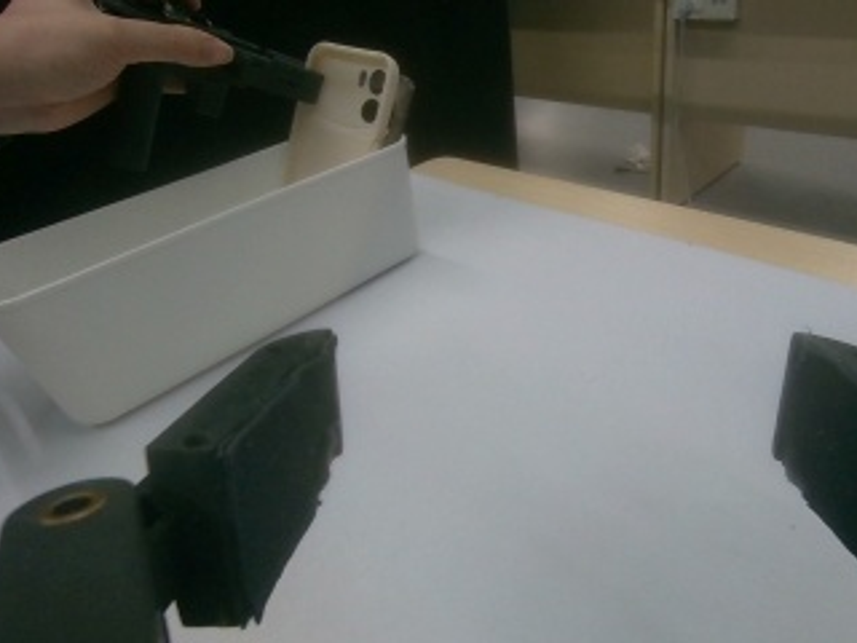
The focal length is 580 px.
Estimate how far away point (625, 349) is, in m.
0.349
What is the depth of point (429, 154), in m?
1.329
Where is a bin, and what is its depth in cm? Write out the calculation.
Position in the image: (207, 293)
Opposite edges: (11, 347), (409, 205)
Size in the image = √((409 − 11)² + (347 − 205)²) = 423 px
Physical size ≈ 25.2 cm
Distance from the camera = focal length × physical size / size in the image = 580 × 25.2 / 423 = 34.6 cm
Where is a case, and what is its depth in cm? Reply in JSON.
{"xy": [341, 108], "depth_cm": 43.8}
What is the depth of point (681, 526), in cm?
24.8
